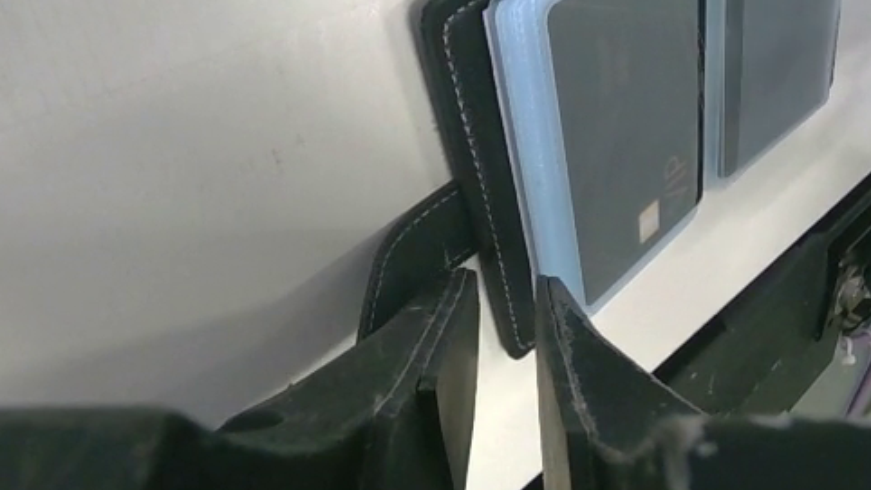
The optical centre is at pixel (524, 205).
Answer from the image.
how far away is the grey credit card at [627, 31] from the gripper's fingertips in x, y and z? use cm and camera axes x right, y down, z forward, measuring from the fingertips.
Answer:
(2.7, -5.4, 0.5)
